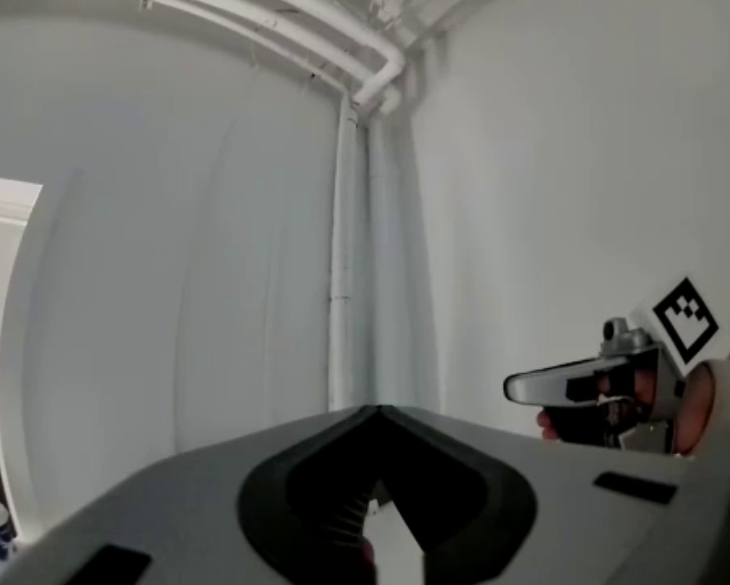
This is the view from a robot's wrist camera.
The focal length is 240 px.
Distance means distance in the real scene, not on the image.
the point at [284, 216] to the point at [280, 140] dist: 39.2 cm
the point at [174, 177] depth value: 68.2 cm
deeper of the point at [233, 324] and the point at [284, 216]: The point at [284, 216]
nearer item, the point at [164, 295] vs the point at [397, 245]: The point at [164, 295]
